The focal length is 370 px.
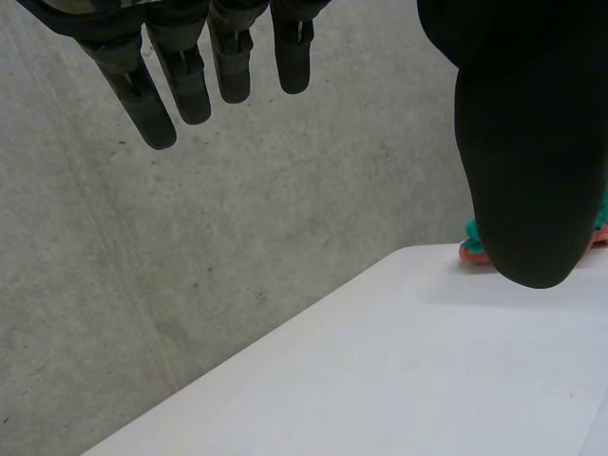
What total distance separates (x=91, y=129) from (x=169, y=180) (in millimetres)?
142

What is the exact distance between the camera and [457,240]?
46.37 inches

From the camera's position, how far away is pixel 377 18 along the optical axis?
3.368ft

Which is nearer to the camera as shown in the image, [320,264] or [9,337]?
[9,337]

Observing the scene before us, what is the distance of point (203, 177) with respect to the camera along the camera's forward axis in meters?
0.69

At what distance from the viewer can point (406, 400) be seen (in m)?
0.42

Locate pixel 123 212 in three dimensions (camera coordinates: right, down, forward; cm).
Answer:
(-29.9, -3.1, 61.0)

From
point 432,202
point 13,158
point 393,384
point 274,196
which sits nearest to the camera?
point 393,384

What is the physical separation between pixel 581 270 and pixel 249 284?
1.831ft

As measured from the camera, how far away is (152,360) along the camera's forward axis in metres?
0.62

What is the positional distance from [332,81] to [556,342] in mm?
725

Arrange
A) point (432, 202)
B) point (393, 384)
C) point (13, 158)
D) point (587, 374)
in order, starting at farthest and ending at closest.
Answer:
point (432, 202) → point (13, 158) → point (393, 384) → point (587, 374)

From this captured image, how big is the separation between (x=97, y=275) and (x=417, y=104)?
37.60 inches

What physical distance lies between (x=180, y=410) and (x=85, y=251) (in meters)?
0.29

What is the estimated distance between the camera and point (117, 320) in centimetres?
59.2

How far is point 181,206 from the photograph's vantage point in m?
0.67

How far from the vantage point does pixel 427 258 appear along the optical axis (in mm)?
841

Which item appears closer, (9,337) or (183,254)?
(9,337)

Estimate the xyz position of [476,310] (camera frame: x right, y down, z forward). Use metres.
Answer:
(0.254, 0.117, 0.551)

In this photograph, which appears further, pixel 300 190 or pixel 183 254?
pixel 300 190

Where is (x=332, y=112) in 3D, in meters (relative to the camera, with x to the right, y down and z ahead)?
(0.068, -0.287, 0.902)

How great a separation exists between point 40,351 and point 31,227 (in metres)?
0.18

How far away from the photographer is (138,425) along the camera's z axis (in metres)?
0.57
